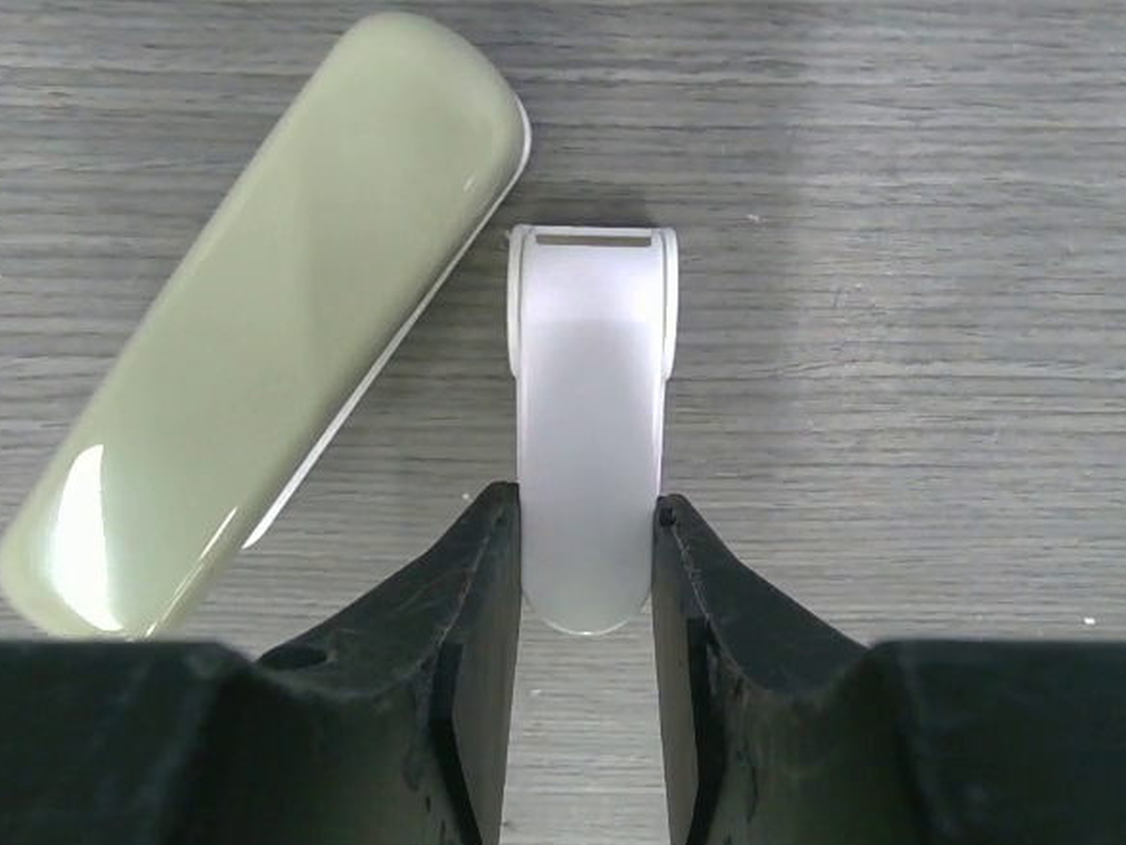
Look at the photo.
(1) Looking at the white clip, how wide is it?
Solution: 2.3 centimeters.
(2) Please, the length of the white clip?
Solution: 6.6 centimeters.
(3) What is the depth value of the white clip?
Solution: 13.0 centimeters.
